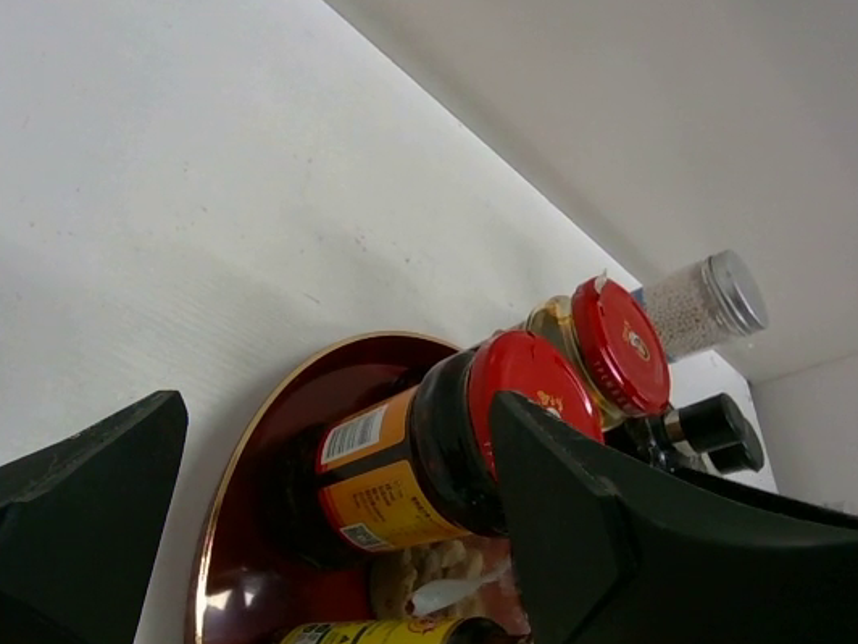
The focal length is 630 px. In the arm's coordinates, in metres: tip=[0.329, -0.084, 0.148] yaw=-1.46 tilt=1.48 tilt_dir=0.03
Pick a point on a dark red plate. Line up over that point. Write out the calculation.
Dark red plate: at (249, 593)
Going straight down, the gripper lands at: (103, 526)
Gap right in the picture ≈ 0.061 m
Gap up in the picture ≈ -0.018 m
Picture right, in the arm's axes = (cos(yaw), sin(yaw)) = (cos(-1.46), sin(-1.46)) = (0.111, -0.994)
Picture up, in the arm's axes = (-sin(yaw), cos(yaw)) = (0.994, 0.111)
Move = gap right × picture right + gap up × picture up = 0.061 × (0.111, -0.994) + (-0.018) × (0.994, 0.111) = (-0.011, -0.063) m
Target = tip + move = (0.329, -0.084) + (-0.011, -0.063) = (0.318, -0.147) m
Distance to move = √((-0.011)² + (-0.063)²) = 0.064 m
Already lined up (within 0.02 m)? 0.064 ≥ 0.02, so no
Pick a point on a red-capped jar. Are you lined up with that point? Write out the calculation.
Red-capped jar: at (400, 475)
Going straight down, the gripper lands at: (103, 526)
Gap right in the picture ≈ 0.063 m
Gap up in the picture ≈ 0.009 m
Picture right, in the arm's axes = (cos(yaw), sin(yaw)) = (cos(-1.46), sin(-1.46)) = (0.111, -0.994)
Picture up, in the arm's axes = (-sin(yaw), cos(yaw)) = (0.994, 0.111)
Move = gap right × picture right + gap up × picture up = 0.063 × (0.111, -0.994) + 0.009 × (0.994, 0.111) = (0.016, -0.062) m
Target = tip + move = (0.329, -0.084) + (0.016, -0.062) = (0.345, -0.146) m
Distance to move = √(0.016² + (-0.062)²) = 0.064 m
Lined up (within 0.02 m)? 0.064 ≥ 0.02, so no
